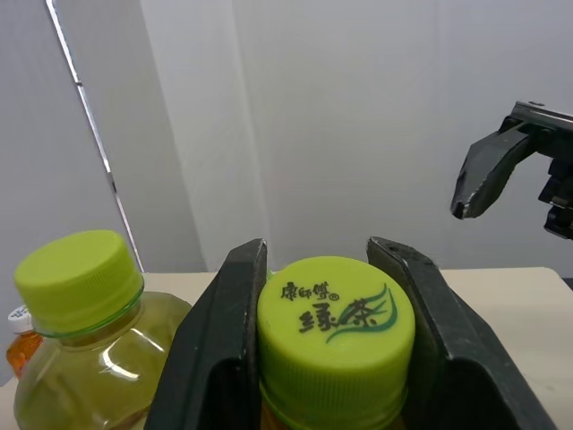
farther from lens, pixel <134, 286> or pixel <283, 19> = pixel <283, 19>
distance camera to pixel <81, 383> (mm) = 97
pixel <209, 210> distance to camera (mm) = 838
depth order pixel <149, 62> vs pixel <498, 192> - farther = pixel <149, 62>
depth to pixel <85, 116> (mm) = 783
